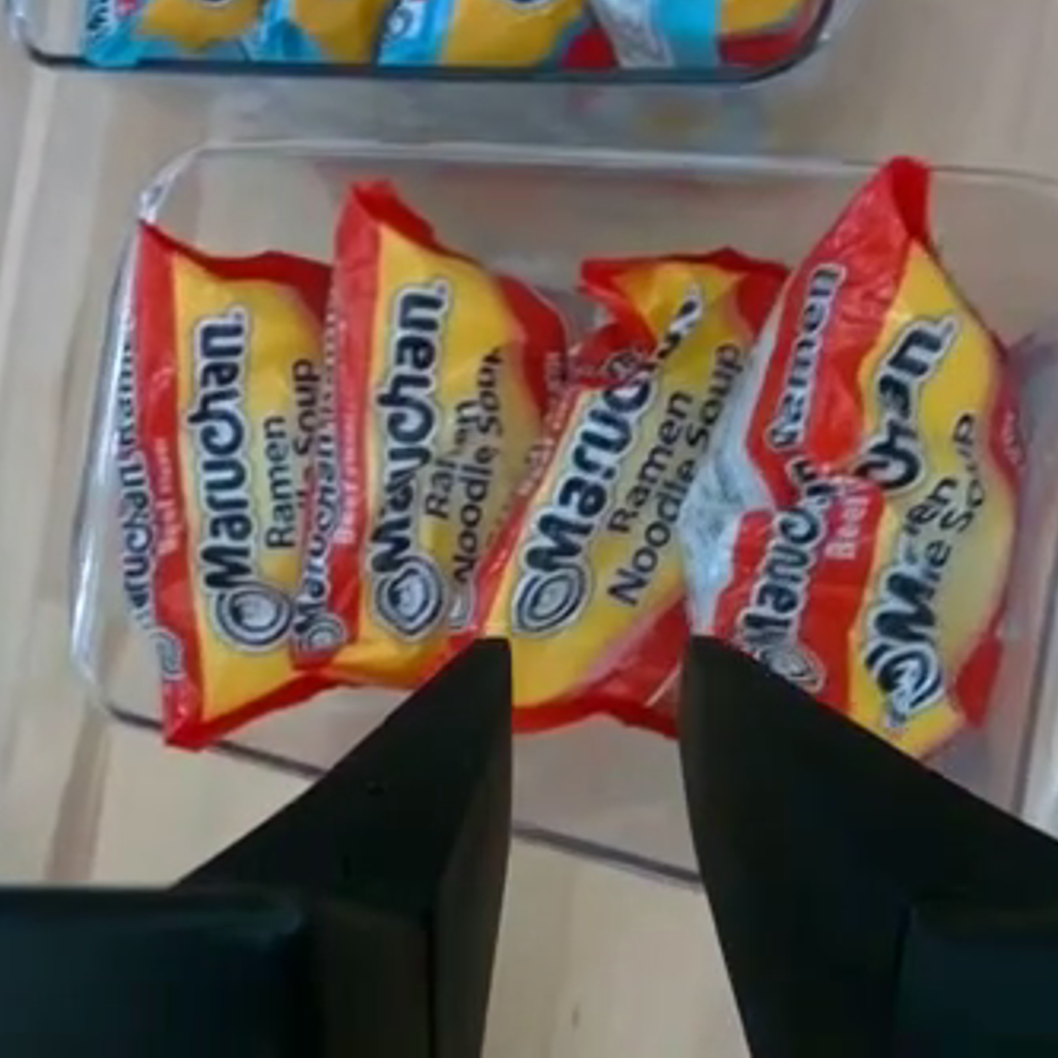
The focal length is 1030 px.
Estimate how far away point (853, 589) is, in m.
0.203
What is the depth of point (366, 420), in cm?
25.8
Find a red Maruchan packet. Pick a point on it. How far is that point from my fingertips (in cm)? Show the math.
Where the fingertips would meet: pixel (591, 676), depth ≈ 11.0 cm
Red Maruchan packet: pixel (856, 497), depth ≈ 20.3 cm
Forward = object depth − fingertip depth = 20.3 − 11.0 = 9.3 cm
Right of the fingertips ≈ 6.1 cm
Down from the fingertips ≈ -1.9 cm
Straight-line distance = √(forward² + right² + down²) = √(9.3² + 6.1² + (-1.9)²) = 11.3 cm
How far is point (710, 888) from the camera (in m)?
0.093
